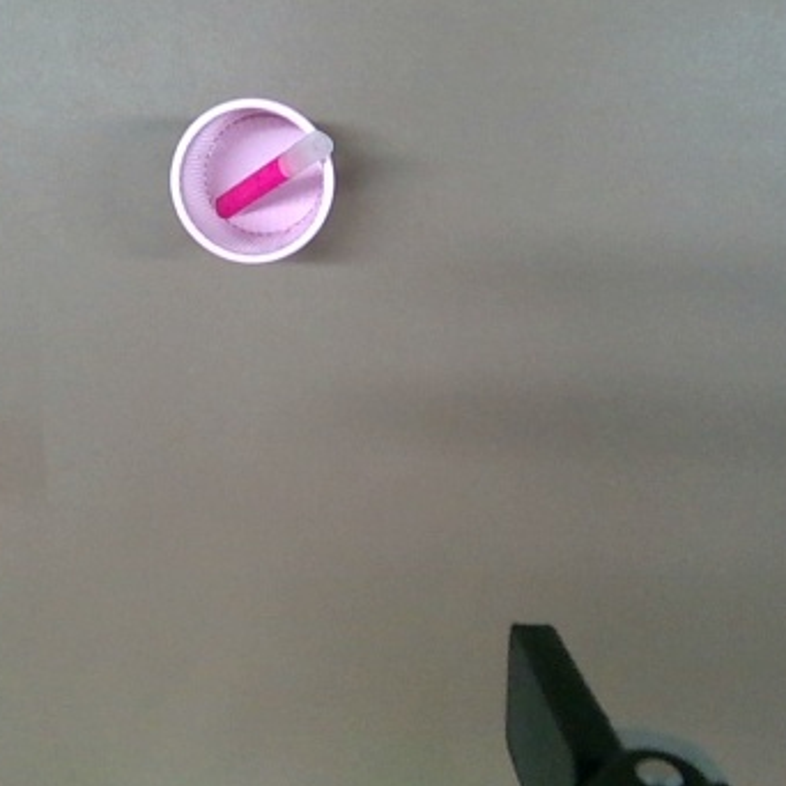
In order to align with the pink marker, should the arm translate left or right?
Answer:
right
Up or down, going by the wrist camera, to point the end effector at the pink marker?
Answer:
up
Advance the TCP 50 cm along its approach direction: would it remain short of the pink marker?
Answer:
no
